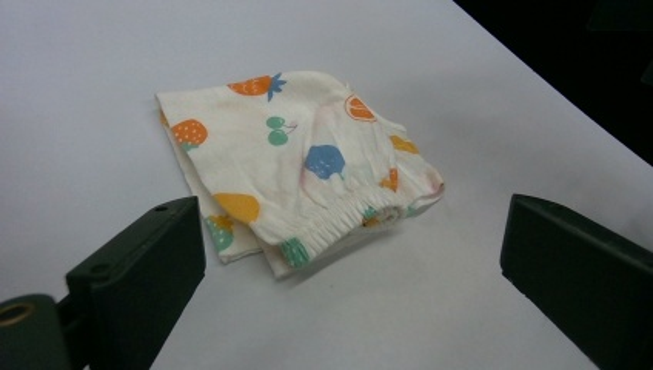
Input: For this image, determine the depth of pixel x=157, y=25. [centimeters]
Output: 27.6 centimeters
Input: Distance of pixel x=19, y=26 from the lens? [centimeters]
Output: 22.9 centimeters
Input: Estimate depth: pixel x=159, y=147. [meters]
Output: 0.211 meters
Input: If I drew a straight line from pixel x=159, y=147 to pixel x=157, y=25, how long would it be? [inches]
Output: 5.2 inches
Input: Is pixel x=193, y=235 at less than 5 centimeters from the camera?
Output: no
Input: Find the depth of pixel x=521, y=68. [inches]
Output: 18.8 inches
